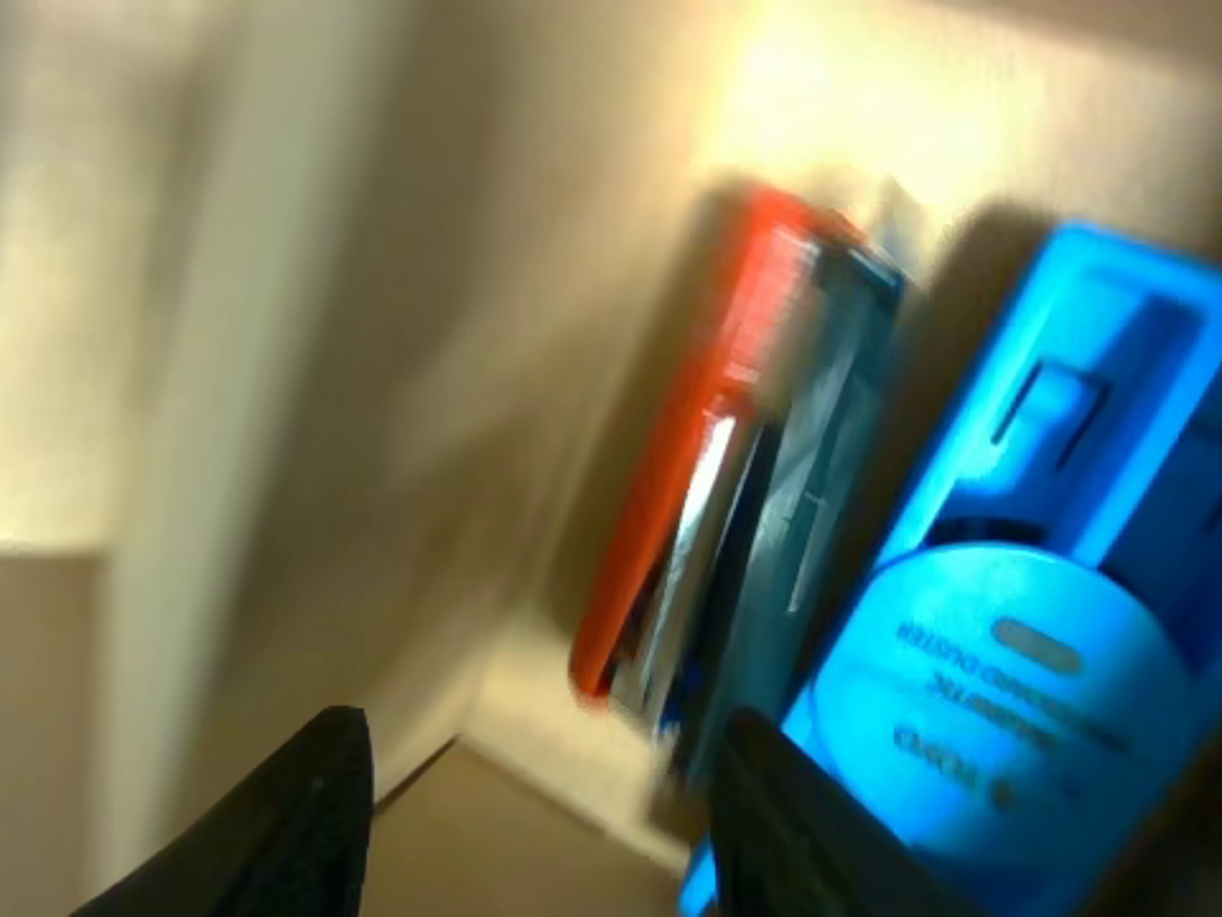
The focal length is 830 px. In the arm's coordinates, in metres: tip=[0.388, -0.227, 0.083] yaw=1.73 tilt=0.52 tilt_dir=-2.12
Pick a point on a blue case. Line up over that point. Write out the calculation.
Blue case: pixel (1106, 564)
Going straight down, the gripper lands at: (675, 591)
Error right in the image ≈ 0.069 m
Error up in the image ≈ 0.014 m
Image right, in the arm's axes = (cos(yaw), sin(yaw)) = (cos(1.73), sin(1.73)) = (-0.159, 0.987)
Image up, in the arm's axes = (-sin(yaw), cos(yaw)) = (-0.987, -0.159)
Move = error right × image right + error up × image up = 0.069 × (-0.159, 0.987) + 0.014 × (-0.987, -0.159) = (-0.025, 0.066) m
Goal = tip + move = (0.388, -0.227) + (-0.025, 0.066) = (0.363, -0.161) m
Distance to move = √((-0.025)² + 0.066²) = 0.071 m
Already lined up (within 0.02 m)? 0.071 ≥ 0.02, so no
